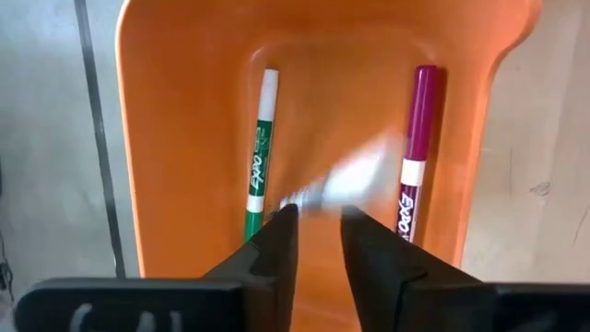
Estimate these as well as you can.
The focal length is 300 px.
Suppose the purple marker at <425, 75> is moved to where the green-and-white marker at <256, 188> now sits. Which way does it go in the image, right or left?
Left.

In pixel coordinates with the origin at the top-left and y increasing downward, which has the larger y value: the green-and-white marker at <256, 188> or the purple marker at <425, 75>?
The green-and-white marker.

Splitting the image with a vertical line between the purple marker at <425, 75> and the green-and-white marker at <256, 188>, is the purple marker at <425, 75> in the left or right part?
Right.

